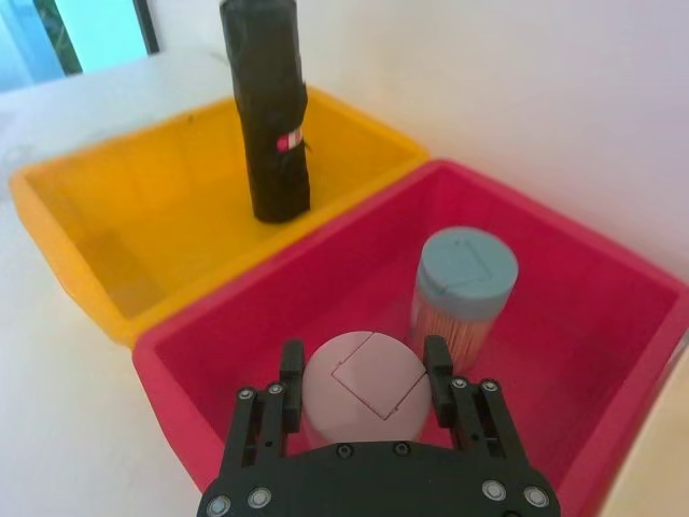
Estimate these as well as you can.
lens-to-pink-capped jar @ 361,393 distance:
15.1 cm
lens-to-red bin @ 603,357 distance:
25.7 cm
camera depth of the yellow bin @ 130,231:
34.1 cm
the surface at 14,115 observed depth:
47.9 cm
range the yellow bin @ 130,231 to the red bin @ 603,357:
35.2 cm
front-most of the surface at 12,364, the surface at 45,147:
The surface at 12,364
